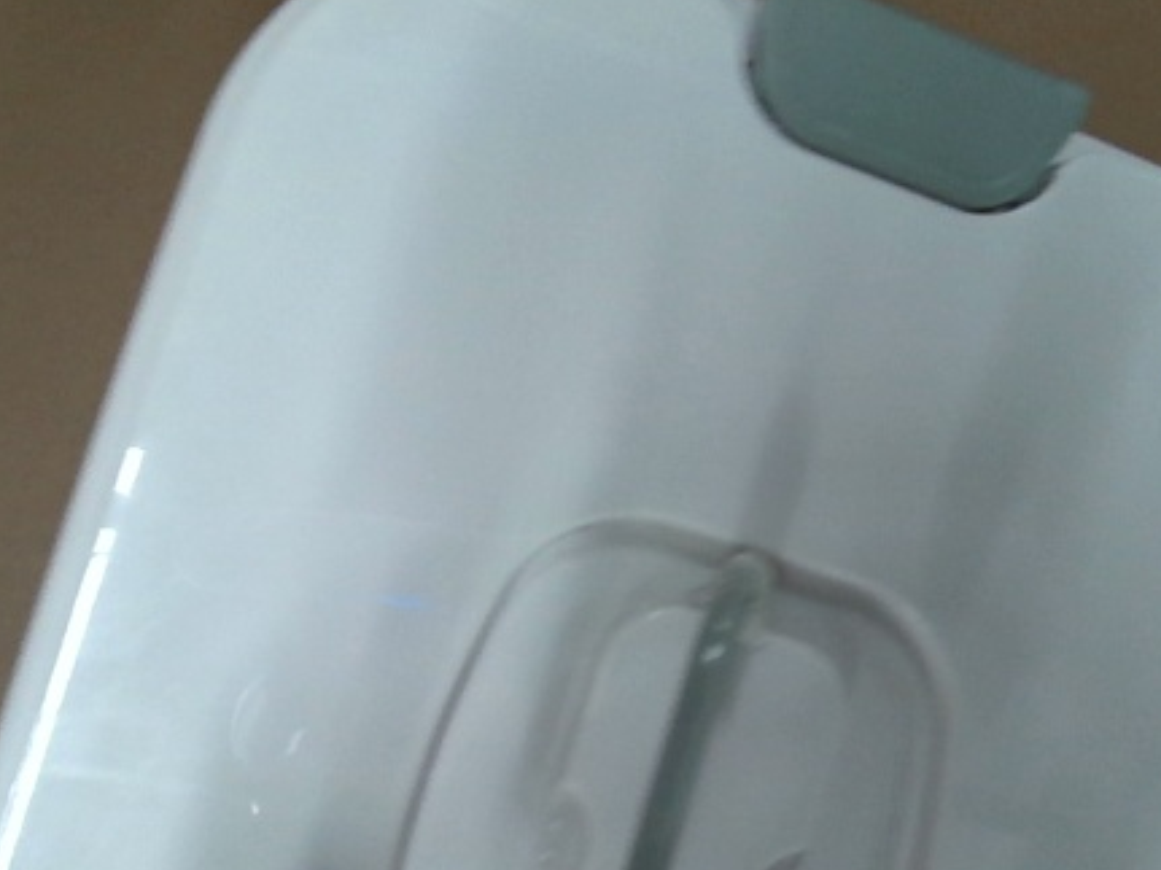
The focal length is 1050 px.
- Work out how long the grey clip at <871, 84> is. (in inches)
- roughly 2.8 in
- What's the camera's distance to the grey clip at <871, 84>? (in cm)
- roughly 22.3 cm
